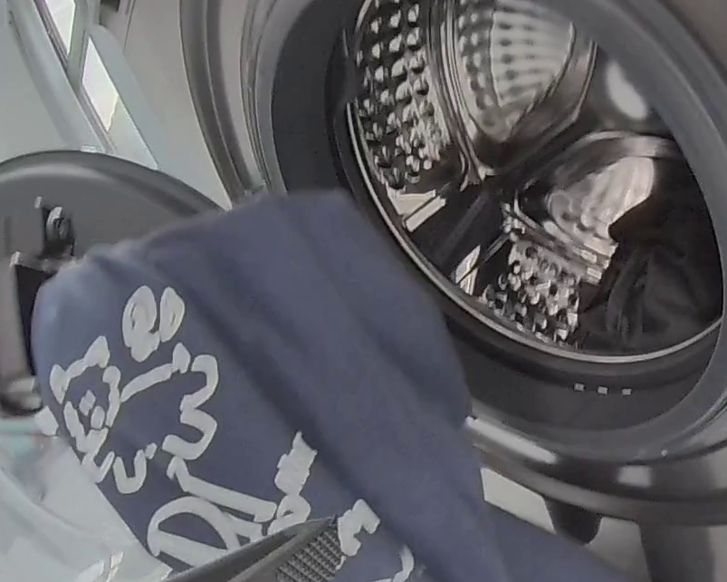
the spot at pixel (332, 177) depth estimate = 35.4 cm
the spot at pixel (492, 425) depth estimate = 34.0 cm
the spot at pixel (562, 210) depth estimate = 52.9 cm
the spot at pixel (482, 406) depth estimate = 34.1 cm
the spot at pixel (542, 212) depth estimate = 55.3 cm
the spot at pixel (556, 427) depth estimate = 29.2 cm
